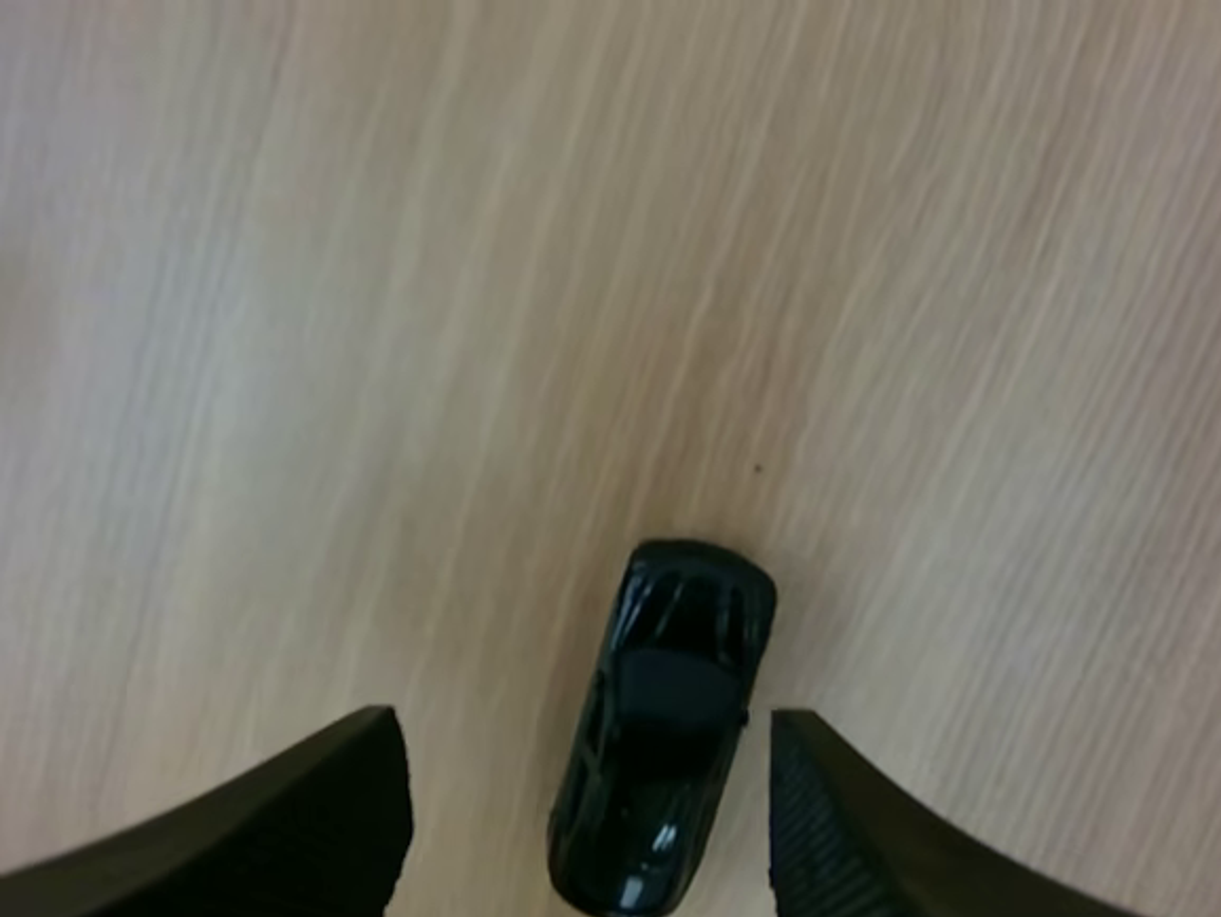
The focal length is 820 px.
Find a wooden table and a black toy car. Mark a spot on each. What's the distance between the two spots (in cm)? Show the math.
Wooden table: pixel (1012, 315), depth ≈ 14.4 cm
Black toy car: pixel (660, 727), depth ≈ 13.6 cm
Offset across the image ≈ 9.4 cm
Depth offset = 14.4 - 13.6 = 0.8 cm
Distance = √(offset across the image² + depth offset²) = √(9.4² + 0.8²) = 9.4 cm
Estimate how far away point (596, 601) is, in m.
0.15
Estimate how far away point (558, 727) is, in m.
0.16
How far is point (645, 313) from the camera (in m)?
0.14
